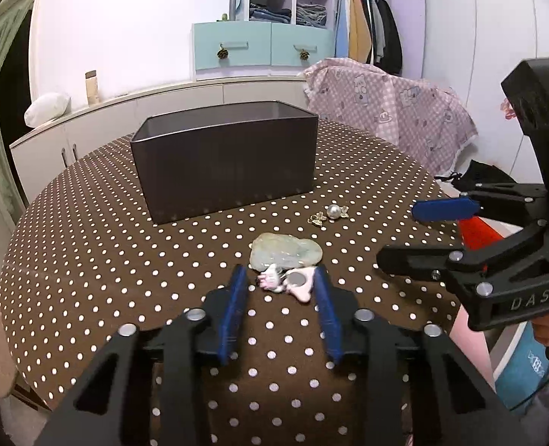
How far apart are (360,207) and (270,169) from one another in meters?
0.082

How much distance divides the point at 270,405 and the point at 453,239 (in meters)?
0.179

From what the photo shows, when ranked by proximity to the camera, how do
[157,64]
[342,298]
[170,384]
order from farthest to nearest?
[157,64] → [342,298] → [170,384]

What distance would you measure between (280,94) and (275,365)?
109.8 centimetres

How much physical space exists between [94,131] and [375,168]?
1054 millimetres

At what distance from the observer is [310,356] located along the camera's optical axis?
0.093 metres

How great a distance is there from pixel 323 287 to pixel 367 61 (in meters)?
1.369

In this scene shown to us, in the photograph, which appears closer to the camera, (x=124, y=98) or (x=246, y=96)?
(x=124, y=98)

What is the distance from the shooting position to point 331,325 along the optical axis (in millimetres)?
77

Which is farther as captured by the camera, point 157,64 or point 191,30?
point 157,64

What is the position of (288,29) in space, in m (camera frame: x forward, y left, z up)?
(0.859, -0.063, 0.945)

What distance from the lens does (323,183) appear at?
8.59 inches

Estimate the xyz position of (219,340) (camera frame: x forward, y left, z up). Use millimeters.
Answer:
(71, 19, -40)

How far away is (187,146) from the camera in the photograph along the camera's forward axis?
14.2 cm

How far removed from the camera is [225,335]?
0.072 meters

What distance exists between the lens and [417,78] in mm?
1048

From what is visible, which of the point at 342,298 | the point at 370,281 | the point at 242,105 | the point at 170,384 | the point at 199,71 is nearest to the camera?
the point at 170,384

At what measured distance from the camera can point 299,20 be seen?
866 mm

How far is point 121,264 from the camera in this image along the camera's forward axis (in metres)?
0.131

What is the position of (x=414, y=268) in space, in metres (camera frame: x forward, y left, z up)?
(0.100, -0.069, -0.023)

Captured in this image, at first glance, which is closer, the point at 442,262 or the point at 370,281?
the point at 442,262

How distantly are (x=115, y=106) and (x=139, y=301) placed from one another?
3.236 ft

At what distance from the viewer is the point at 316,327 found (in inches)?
4.16
